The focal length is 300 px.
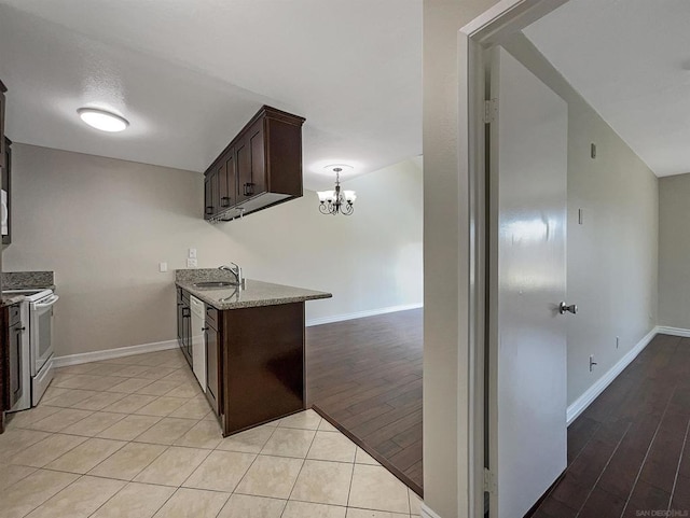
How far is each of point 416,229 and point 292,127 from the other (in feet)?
16.3

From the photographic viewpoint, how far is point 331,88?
6.86 ft

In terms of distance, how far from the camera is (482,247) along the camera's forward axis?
119cm

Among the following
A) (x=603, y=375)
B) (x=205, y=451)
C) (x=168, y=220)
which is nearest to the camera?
(x=205, y=451)

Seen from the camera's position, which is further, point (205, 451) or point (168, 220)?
point (168, 220)

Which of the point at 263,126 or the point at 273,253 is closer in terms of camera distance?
the point at 263,126

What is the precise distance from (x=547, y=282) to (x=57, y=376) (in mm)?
4427

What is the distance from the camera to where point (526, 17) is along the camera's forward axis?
3.43 ft

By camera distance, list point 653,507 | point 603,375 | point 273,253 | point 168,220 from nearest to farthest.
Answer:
1. point 653,507
2. point 603,375
3. point 168,220
4. point 273,253

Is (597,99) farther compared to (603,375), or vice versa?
(603,375)

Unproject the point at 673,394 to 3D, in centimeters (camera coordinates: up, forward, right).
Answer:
(-118, 258, 286)

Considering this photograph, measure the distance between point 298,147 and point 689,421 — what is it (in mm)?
3604

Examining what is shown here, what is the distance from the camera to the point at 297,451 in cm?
187

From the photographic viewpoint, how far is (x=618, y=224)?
2844 mm

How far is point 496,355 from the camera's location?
3.99ft

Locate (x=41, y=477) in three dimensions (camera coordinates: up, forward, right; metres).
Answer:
(-1.22, 1.65, -1.69)

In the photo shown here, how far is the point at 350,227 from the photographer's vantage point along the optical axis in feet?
18.6

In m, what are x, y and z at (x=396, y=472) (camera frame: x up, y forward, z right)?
(-1.21, 1.67, 0.29)

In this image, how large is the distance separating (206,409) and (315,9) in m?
2.77

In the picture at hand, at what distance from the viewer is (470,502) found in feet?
3.83

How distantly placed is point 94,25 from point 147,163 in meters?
2.54

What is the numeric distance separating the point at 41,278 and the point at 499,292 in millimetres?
4373

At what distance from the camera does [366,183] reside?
19.5 ft
